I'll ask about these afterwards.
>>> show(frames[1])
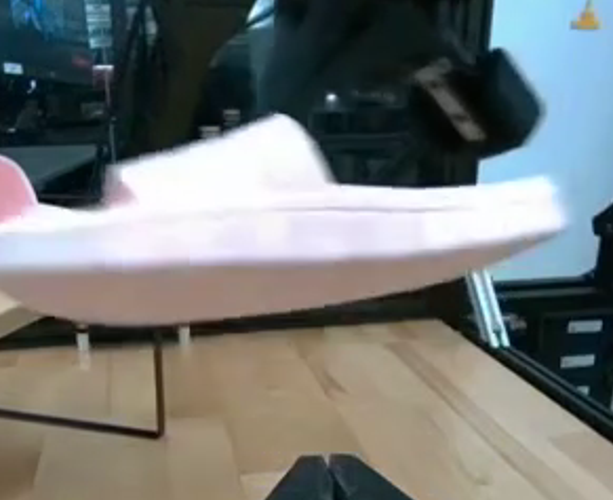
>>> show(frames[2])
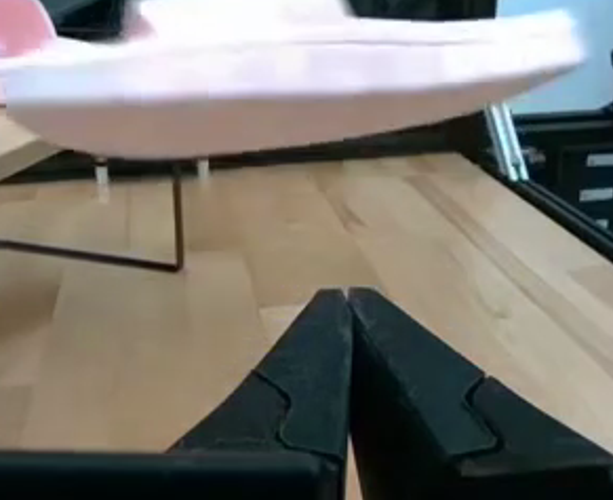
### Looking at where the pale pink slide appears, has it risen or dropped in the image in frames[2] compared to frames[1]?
risen

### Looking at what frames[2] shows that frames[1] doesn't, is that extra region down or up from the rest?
down

